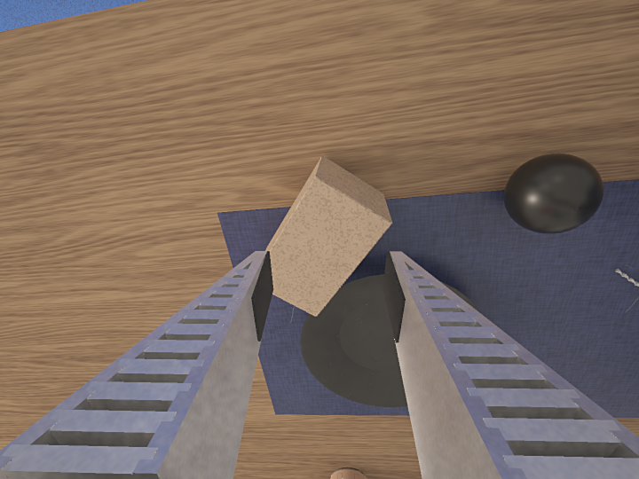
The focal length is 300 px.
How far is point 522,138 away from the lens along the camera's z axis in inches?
8.63

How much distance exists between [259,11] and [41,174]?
0.758 ft

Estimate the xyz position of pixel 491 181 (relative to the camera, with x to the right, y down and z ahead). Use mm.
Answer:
(132, -45, 235)

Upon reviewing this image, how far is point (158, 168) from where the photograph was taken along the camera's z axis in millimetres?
253

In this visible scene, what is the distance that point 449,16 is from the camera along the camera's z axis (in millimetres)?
190

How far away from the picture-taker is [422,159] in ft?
0.760

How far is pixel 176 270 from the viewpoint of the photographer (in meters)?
0.300

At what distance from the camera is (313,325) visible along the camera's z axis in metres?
0.295

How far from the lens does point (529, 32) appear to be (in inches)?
7.51

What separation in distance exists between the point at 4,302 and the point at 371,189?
0.419 m

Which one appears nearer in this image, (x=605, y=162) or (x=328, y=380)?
(x=605, y=162)

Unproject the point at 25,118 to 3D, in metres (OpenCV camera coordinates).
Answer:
(-0.234, -0.096, 0.242)

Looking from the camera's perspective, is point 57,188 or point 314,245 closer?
point 314,245

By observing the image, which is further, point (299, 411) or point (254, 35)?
point (299, 411)

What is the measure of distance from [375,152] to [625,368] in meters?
0.341

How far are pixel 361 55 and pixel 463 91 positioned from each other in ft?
0.243

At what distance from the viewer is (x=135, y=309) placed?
0.329m
